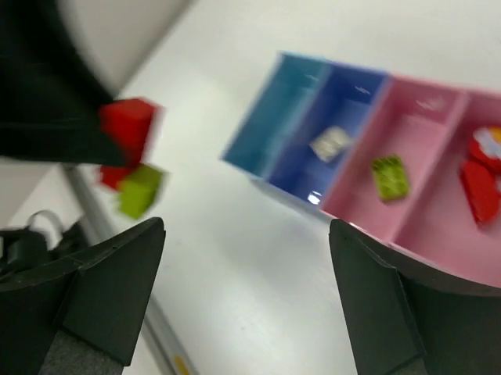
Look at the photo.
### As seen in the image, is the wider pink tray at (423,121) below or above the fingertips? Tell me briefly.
The wider pink tray at (423,121) appears above the fingertips in the image.

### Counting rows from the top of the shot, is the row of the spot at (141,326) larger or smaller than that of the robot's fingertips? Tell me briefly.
The row number is larger for the spot at (141,326).

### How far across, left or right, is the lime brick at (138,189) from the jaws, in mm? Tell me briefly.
Something like 75 millimeters to the left.

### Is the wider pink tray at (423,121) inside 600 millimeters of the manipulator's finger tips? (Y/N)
Y

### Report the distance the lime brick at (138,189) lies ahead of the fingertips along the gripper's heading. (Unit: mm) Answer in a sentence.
The lime brick at (138,189) is 49 millimeters ahead.

